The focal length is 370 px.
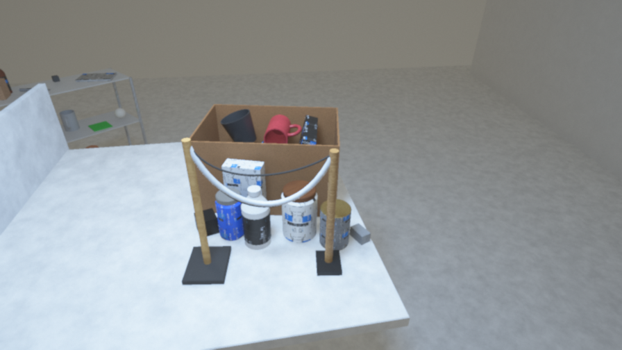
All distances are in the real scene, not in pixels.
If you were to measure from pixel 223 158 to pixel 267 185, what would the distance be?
0.132m

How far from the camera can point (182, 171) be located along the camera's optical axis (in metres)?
1.225

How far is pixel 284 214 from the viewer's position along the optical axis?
35.66 inches

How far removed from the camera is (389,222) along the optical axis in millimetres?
2455

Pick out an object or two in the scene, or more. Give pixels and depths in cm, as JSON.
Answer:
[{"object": "bottle", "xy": [256, 221], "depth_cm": 87.0}, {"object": "mug", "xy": [282, 126], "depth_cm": 104.2}, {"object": "jar", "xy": [229, 216], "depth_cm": 89.4}, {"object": "block", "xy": [359, 234], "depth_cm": 92.6}]

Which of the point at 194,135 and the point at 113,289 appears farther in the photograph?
the point at 194,135

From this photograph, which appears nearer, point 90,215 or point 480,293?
point 90,215

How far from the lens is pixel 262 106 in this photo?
3.737 ft

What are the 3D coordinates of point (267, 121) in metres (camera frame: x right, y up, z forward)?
(-0.135, 0.168, 1.163)

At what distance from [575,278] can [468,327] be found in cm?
77.6

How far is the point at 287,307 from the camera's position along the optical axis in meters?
0.770

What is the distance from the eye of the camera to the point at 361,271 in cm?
85.9

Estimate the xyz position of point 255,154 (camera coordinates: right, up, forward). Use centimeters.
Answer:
(-14.0, 5.1, 93.5)

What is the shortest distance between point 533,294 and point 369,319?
1639 mm

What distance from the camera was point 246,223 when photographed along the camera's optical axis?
880 mm

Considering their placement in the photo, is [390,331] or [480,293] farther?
[480,293]

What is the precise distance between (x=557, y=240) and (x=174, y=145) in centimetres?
230.6

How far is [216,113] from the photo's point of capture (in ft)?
3.796
